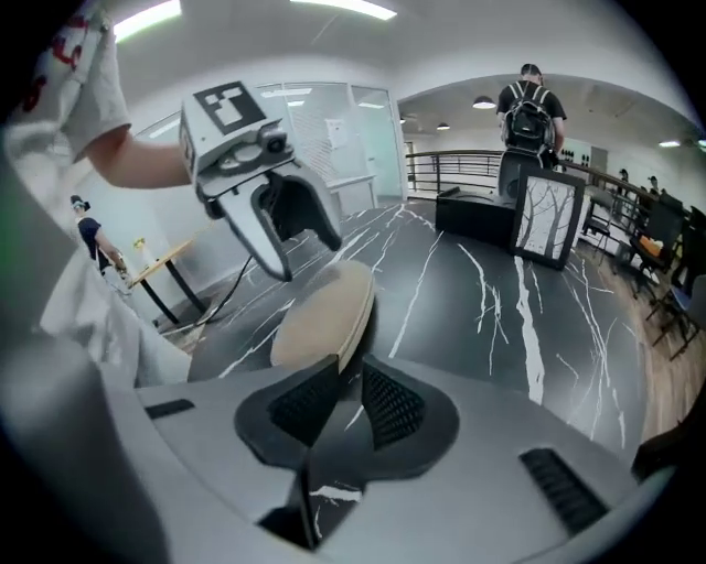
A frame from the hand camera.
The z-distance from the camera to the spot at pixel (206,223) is 175.2 centimeters.
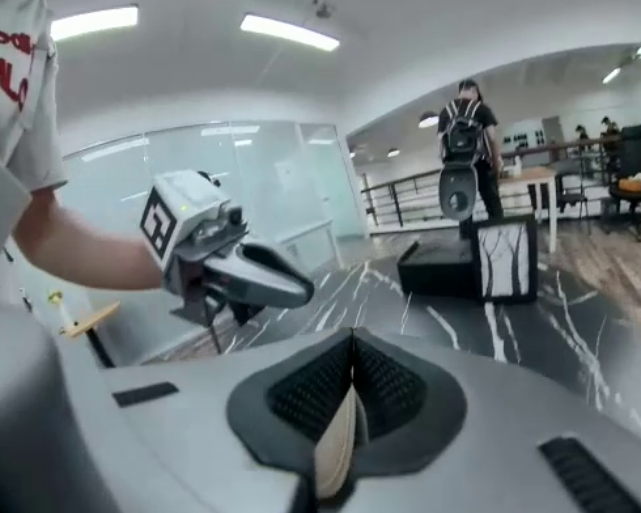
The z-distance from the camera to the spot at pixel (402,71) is 209.5 centimeters.
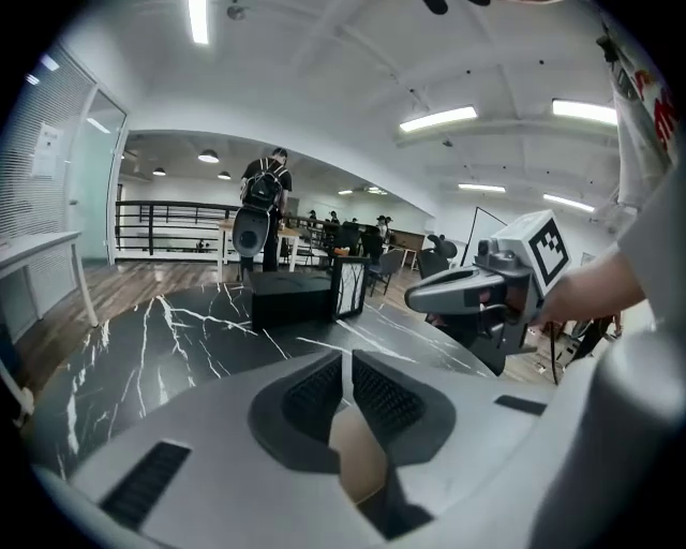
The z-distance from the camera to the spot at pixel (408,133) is 289.2 centimeters.
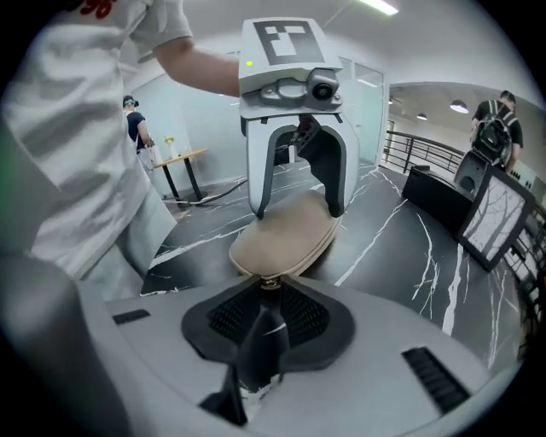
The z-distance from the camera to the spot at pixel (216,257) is 16.5 centimeters.
